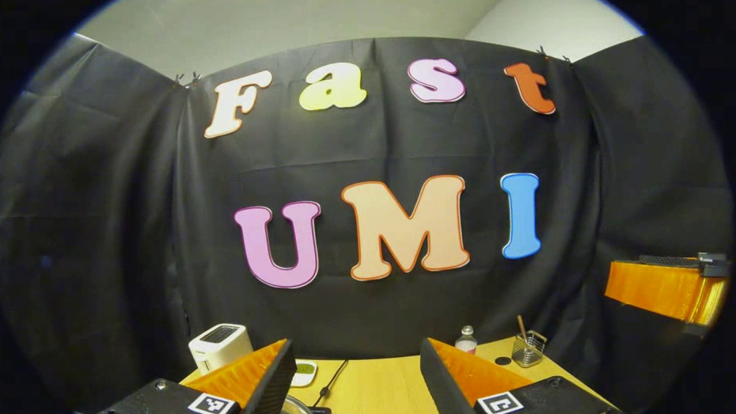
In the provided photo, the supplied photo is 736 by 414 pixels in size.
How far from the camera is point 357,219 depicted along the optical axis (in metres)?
0.739

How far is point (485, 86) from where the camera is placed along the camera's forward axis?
0.849m

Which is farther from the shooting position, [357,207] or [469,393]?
[357,207]

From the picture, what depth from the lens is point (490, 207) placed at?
2.481 feet

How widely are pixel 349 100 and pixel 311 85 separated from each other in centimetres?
17.3

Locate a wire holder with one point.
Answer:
(529, 348)

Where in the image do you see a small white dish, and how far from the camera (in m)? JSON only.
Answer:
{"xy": [304, 370], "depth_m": 0.605}

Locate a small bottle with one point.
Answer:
[466,339]

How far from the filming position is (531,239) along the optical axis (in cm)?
73.8

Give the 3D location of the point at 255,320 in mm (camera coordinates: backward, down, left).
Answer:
(-704, 426, 377)

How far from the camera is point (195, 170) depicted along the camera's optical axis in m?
0.803

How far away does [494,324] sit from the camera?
68.6cm

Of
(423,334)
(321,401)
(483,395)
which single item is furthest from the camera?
(423,334)

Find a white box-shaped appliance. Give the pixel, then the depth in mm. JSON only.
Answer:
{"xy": [218, 345], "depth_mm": 491}

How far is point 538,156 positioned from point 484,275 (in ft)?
1.818

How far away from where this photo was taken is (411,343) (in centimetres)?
67.9

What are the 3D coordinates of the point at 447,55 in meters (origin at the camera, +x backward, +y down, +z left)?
(-0.879, -0.761, -0.351)

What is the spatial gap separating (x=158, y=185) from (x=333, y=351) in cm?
108.9

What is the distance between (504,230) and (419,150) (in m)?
0.406

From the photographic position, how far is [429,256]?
71.8 centimetres

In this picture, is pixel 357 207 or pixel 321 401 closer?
pixel 321 401
